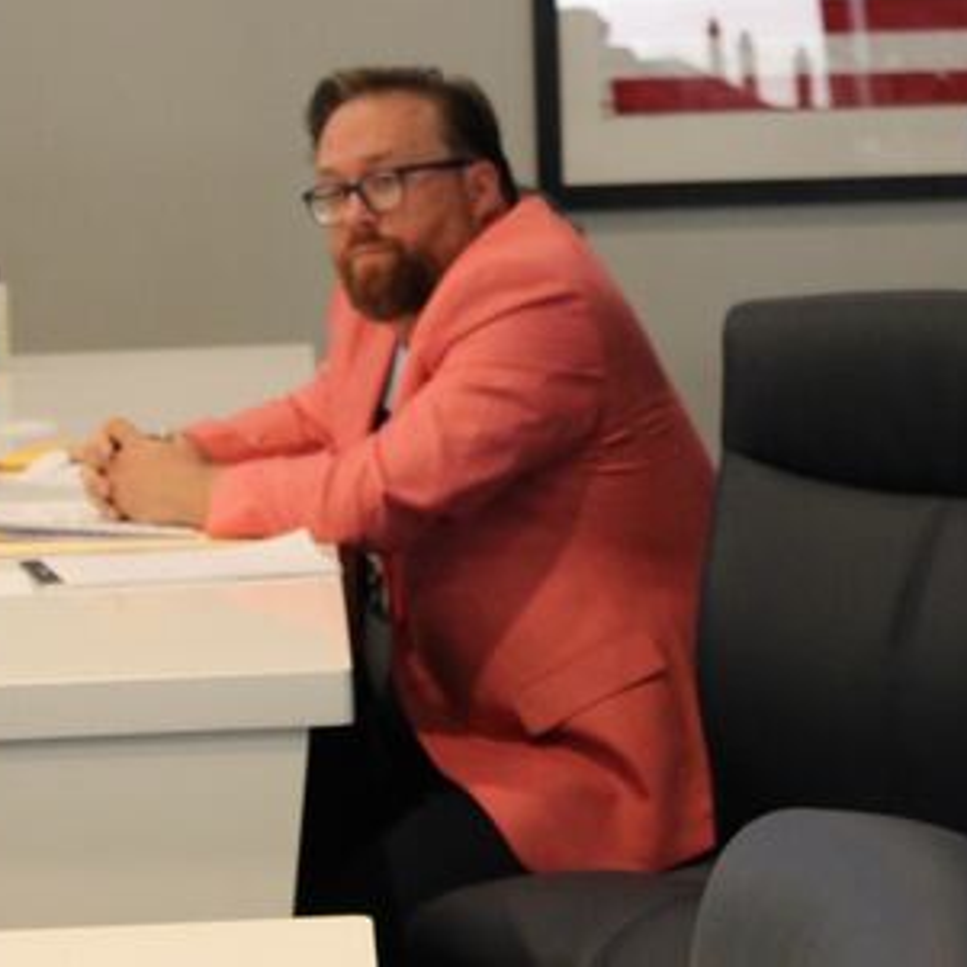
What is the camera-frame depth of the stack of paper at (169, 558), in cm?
314.6
